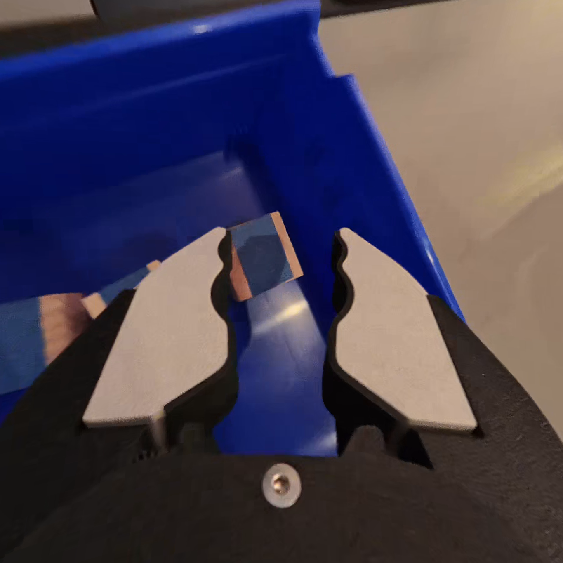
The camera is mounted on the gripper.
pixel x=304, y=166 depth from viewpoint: 180 mm
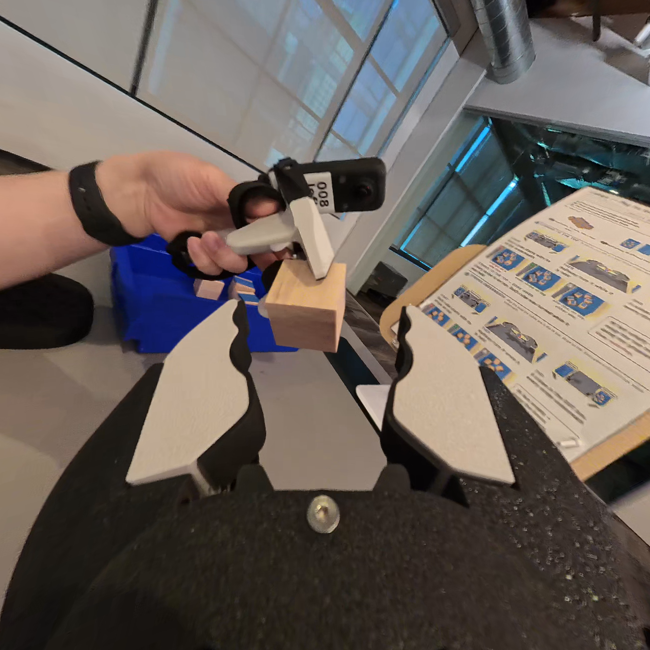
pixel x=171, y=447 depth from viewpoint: 63 mm
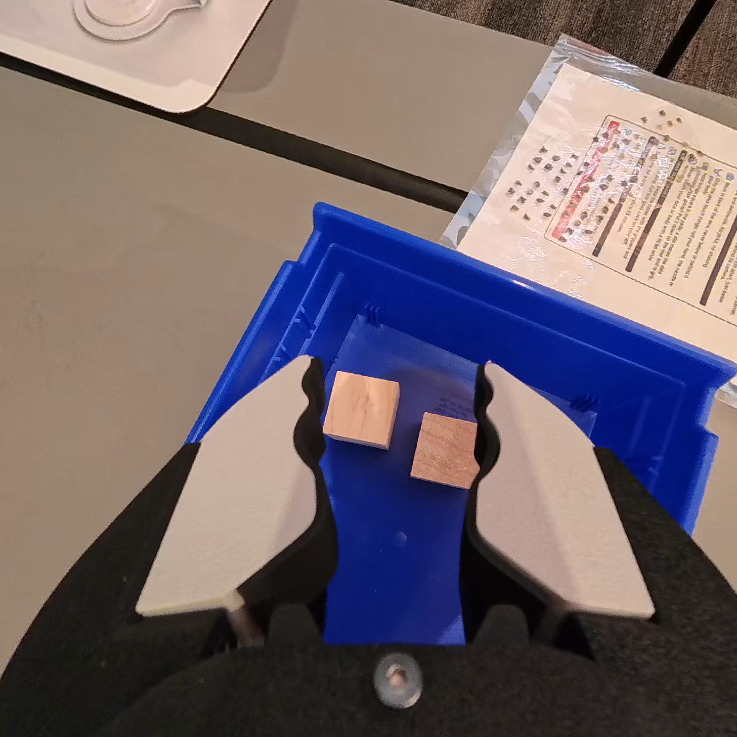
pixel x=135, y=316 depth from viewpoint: 322 mm
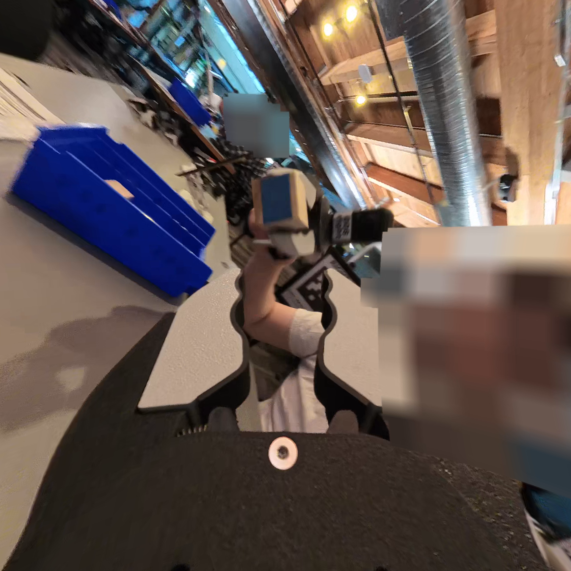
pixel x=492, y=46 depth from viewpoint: 1980 mm
